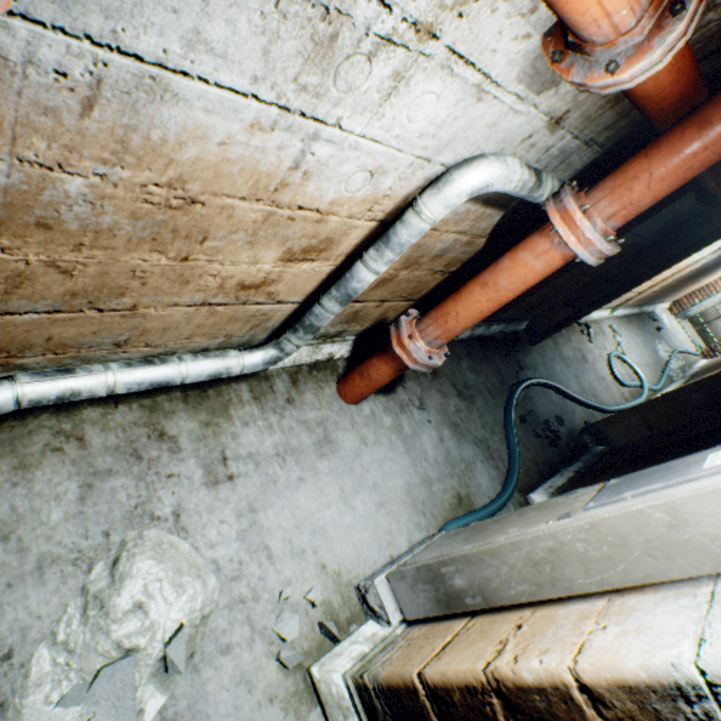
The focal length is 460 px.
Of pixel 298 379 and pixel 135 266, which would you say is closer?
pixel 135 266

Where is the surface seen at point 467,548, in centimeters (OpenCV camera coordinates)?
(48, 85, 209)

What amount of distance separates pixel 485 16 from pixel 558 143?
97 centimetres

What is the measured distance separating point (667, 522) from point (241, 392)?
2.06m

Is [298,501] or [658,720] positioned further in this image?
[298,501]

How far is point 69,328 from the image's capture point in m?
1.69

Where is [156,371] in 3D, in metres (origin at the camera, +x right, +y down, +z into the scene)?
(-0.94, 0.05, 2.07)

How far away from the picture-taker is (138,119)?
1071 millimetres

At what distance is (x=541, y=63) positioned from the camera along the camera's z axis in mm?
1528

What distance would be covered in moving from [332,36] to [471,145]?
2.73ft

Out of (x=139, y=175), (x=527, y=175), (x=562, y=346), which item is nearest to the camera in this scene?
(x=139, y=175)

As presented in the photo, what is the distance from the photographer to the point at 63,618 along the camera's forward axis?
1659 mm

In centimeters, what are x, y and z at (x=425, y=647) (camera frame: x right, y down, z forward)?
(28, 125, 200)

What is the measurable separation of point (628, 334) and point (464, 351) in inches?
226

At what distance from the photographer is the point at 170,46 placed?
37.7 inches

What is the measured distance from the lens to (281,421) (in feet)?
8.94

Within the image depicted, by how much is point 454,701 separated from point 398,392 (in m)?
2.12

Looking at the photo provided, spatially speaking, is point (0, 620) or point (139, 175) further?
point (0, 620)

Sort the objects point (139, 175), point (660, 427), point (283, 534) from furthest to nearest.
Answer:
point (660, 427), point (283, 534), point (139, 175)

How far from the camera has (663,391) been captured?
808cm

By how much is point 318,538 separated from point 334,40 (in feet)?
7.36

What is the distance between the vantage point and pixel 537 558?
183 centimetres

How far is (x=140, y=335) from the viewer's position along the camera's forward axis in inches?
77.5
